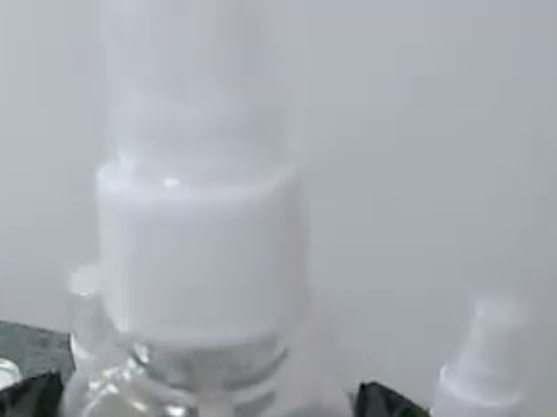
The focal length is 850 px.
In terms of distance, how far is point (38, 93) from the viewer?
41.3cm

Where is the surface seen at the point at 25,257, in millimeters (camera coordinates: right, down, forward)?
(-138, 27, 455)

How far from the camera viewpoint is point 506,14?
353 mm

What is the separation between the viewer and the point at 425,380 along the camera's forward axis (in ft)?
1.411

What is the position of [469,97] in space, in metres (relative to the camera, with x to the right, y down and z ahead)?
(0.079, -0.046, 0.370)

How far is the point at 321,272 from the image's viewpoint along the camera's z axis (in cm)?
41.9

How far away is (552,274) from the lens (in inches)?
15.49

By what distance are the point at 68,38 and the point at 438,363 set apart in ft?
0.778

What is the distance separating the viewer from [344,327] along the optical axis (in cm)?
42.8

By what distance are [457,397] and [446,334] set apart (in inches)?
6.80

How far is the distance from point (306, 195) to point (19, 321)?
0.187 meters

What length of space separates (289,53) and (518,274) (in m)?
0.142

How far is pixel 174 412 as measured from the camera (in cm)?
9.8

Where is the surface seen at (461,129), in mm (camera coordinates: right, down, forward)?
(77, -34, 376)

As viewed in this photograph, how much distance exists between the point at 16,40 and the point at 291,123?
0.460 feet

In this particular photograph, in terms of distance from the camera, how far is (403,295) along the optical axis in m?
0.414

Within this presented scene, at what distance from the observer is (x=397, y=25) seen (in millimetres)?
364

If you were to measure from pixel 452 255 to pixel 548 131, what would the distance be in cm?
7.0
